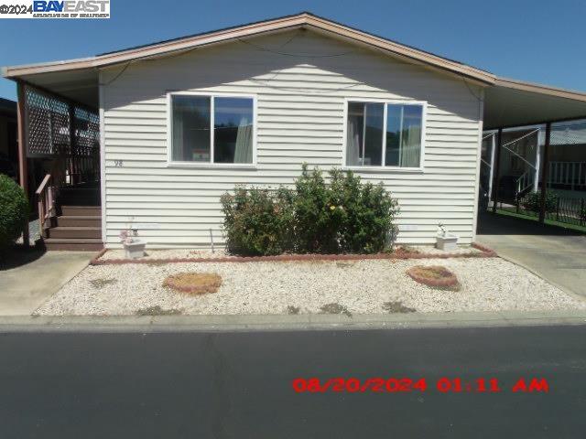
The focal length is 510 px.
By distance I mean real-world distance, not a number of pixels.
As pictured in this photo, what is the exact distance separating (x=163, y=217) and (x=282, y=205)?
7.74 feet

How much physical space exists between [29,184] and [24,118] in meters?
3.18

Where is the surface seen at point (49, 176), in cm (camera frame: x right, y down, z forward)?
(-485, -87, 1008)

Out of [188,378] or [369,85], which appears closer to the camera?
[188,378]

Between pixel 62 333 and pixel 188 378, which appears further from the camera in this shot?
pixel 62 333

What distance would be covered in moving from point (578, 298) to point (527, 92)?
4616 millimetres

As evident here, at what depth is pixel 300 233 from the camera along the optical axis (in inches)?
377

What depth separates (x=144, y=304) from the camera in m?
6.90

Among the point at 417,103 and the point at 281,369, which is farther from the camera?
the point at 417,103

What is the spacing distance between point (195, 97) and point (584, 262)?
7957 mm

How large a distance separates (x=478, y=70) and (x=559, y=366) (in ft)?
21.2

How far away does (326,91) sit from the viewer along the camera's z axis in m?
9.82

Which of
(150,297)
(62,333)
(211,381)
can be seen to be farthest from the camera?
(150,297)

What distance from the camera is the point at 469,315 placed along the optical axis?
671 cm

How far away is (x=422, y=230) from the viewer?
10.4 metres

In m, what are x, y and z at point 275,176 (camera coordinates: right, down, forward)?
(-0.35, -0.85, 9.85)

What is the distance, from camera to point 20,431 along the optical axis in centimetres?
366

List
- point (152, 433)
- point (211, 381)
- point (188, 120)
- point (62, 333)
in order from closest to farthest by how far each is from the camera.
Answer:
point (152, 433)
point (211, 381)
point (62, 333)
point (188, 120)

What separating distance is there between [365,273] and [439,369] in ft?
11.6

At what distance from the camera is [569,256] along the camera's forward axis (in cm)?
995

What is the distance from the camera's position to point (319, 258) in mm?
9070

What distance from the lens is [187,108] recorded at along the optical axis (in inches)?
378

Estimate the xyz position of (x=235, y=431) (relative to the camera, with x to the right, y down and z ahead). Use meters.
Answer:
(-0.42, 1.56, 3.71)
